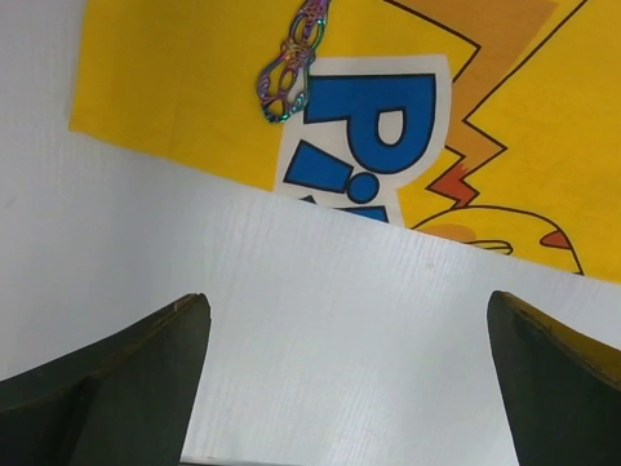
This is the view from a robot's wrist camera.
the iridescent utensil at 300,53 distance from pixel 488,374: 23.5 cm
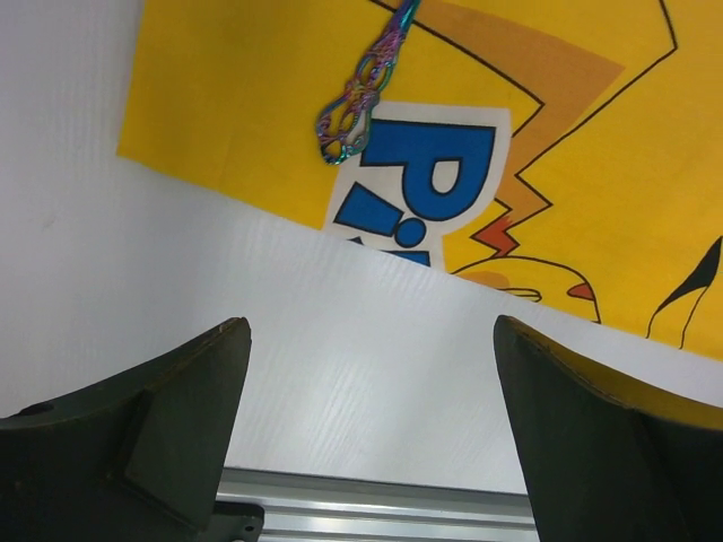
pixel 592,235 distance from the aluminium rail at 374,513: 27.7 cm
